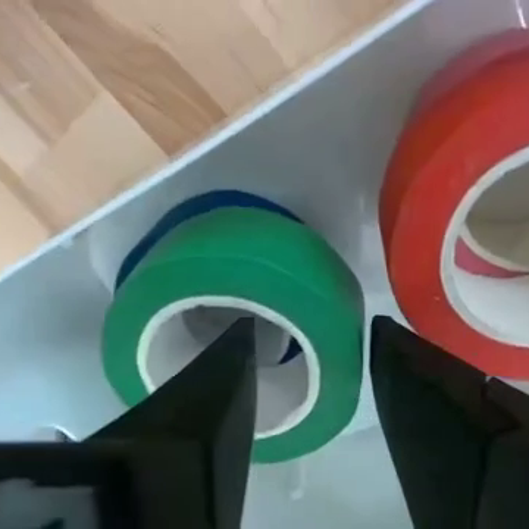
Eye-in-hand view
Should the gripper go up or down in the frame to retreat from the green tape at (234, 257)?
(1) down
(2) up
1
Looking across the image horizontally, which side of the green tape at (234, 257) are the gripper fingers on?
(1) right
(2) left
1
